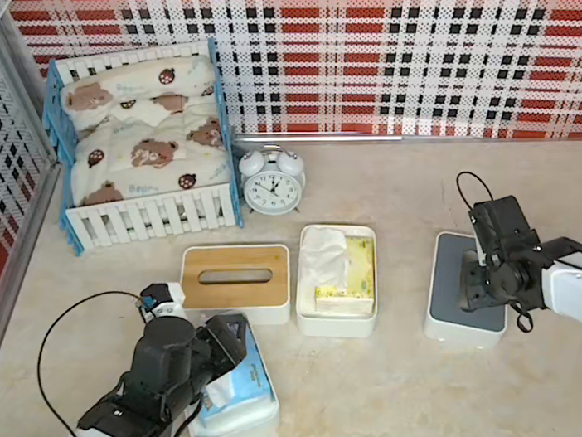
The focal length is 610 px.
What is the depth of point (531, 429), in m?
0.87
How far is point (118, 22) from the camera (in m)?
1.09
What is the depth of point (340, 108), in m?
1.25
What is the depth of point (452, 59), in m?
1.15
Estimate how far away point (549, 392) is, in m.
0.91
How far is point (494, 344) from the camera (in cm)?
93.2
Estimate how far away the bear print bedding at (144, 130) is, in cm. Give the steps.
Edge pixels: (133, 66), (154, 194)
Physical size ≈ 24.0 cm
Size in pixels = √((154 - 133)² + (194 - 66)²) = 130 px
Depth = focal length · physical size / size in pixels = 610 · 24.0 / 130 = 112.6 cm
